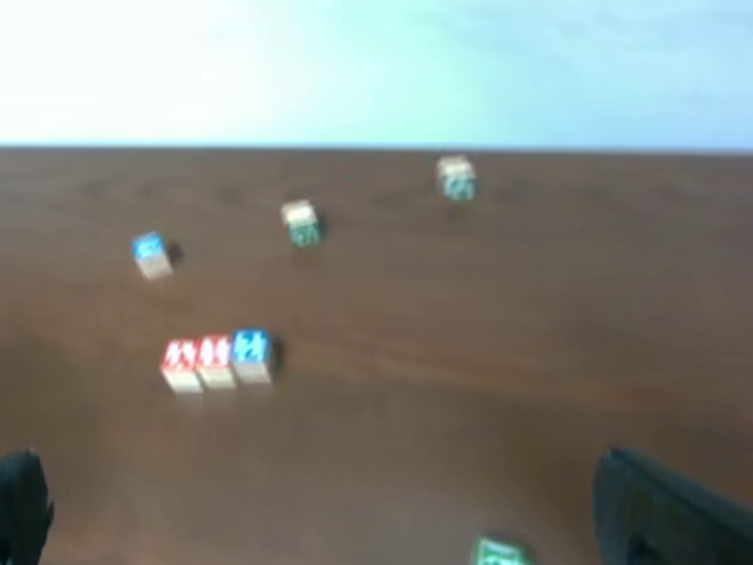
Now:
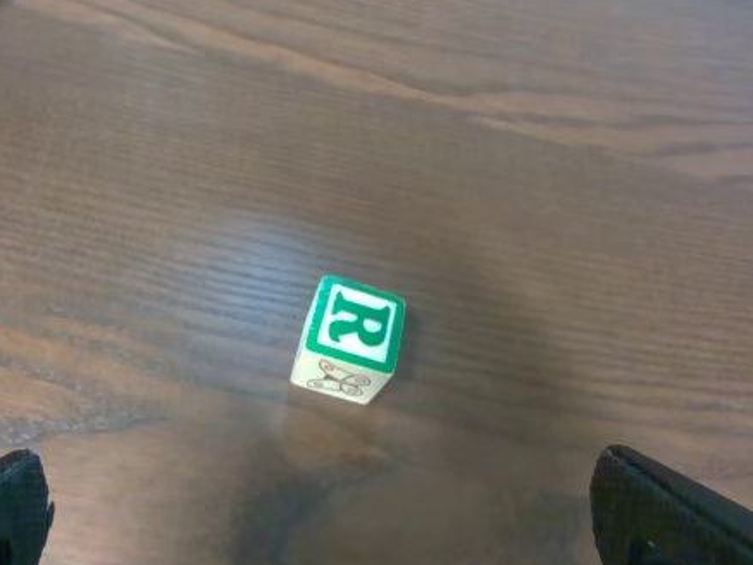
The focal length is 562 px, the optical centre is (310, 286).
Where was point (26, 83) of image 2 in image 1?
[303, 419]
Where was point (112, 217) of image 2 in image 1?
[360, 501]
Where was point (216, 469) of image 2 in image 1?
out of view
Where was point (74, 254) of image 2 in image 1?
[344, 526]
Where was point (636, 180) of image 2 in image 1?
[705, 430]
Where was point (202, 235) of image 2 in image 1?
[409, 508]
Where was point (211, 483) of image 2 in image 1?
out of view
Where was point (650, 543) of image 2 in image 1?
on the gripper
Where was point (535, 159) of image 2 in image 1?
[621, 425]
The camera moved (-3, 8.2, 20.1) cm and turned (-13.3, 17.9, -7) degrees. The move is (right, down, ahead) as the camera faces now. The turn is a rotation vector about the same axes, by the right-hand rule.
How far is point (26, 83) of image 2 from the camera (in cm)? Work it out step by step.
Match in image 1: (303, 419)
Lens distortion: small
With the camera's turn undone = (303, 419) rotated by (13.3, -17.9, 7) degrees = (114, 276)
Disparity in y = 276 - 83 = 193 px
Pixels from centre = 276 - 286 = -10 px
Depth = (focal length * move down - pixels from centre * move ahead) / disparity = (562 * 8.2 - (-10) * 20.1) / 193 = (4608.4 - (-201)) / 193 = 4809.4 / 193 = 24.9 cm
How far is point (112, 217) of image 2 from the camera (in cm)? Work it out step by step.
Match in image 1: (360, 501)
Lens distortion: small
With the camera's turn undone = (360, 501) rotated by (13.3, -17.9, 7) degrees = (166, 358)
Disparity in y = 358 - 217 = 141 px
Pixels from centre = 358 - 286 = 72 px
Depth = (focal length * move down - pixels from centre * move ahead) / disparity = (562 * 8.2 - 72 * 20.1) / 141 = (4608.4 - 1447.2) / 141 = 3161.2 / 141 = 22.4 cm
